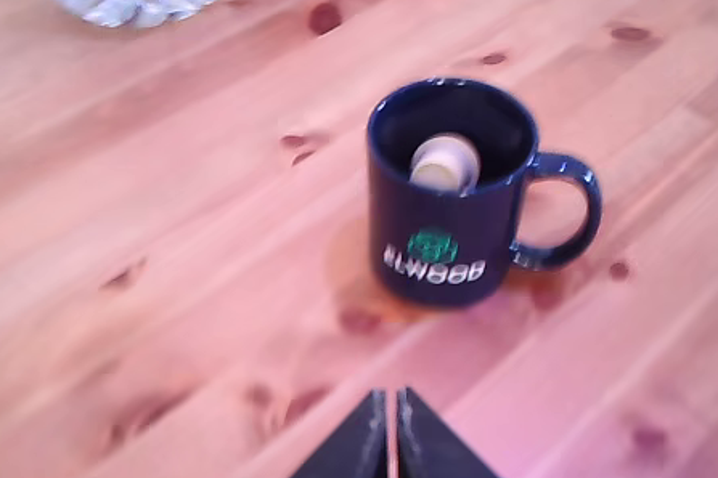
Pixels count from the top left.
Question: I'm curious how wide the black mug is.
a: 52 millimetres
b: 111 millimetres
Answer: b

Question: Distance of the black mug from the lens?
a: 1146 millimetres
b: 637 millimetres
c: 2063 millimetres
d: 354 millimetres
Answer: d

